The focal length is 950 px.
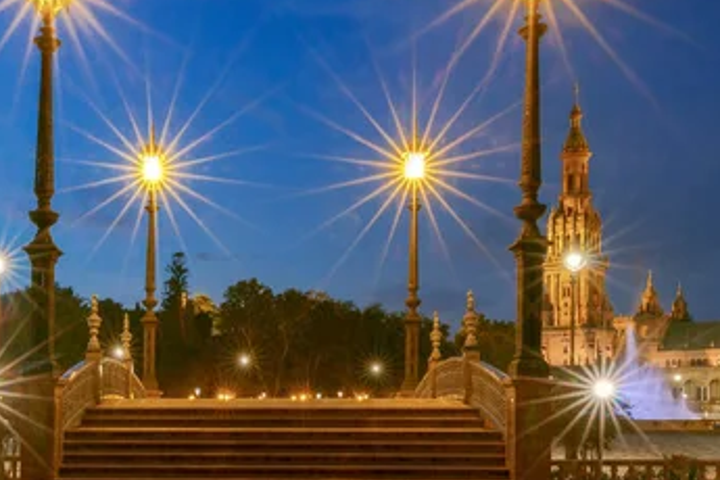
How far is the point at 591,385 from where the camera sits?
1621 cm

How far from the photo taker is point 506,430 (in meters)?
15.7

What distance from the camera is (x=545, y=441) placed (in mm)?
15056

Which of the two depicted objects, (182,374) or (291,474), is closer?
(291,474)

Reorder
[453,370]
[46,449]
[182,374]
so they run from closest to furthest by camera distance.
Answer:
[46,449] → [453,370] → [182,374]

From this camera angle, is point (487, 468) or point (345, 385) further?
point (345, 385)

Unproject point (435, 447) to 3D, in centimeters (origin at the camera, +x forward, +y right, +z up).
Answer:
(1613, 125, -349)

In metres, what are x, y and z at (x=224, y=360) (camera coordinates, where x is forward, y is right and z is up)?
(75.91, -10.91, -9.64)

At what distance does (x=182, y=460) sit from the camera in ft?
51.4

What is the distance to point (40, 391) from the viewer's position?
1517cm

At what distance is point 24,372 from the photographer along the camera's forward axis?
15409mm

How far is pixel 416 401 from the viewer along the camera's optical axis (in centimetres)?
1955

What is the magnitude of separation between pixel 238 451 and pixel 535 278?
5.73 meters

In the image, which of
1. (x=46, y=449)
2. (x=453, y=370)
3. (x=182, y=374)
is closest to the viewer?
(x=46, y=449)

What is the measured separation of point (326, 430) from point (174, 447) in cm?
262

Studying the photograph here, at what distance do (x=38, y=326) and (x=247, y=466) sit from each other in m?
4.09

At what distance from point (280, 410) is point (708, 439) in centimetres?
5893

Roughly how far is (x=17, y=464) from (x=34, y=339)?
204 cm

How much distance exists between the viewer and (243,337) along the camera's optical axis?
74.2 metres

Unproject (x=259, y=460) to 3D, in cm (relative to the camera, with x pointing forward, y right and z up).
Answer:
(1576, -167, -365)

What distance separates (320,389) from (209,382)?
888 cm

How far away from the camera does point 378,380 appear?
7831cm
